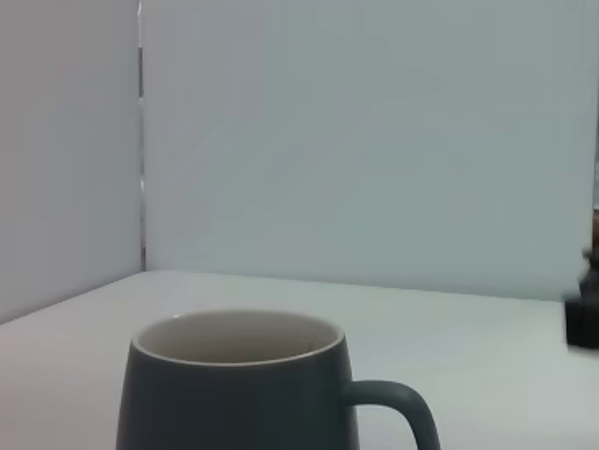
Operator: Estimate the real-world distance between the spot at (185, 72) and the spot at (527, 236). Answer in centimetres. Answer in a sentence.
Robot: The segment joining the spot at (185, 72) and the spot at (527, 236) has a length of 32.1 cm.
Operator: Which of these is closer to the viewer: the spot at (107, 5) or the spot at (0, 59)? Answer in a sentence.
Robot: Out of the spot at (107, 5) and the spot at (0, 59), closest to the camera is the spot at (0, 59).
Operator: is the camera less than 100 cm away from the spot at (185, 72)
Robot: Yes
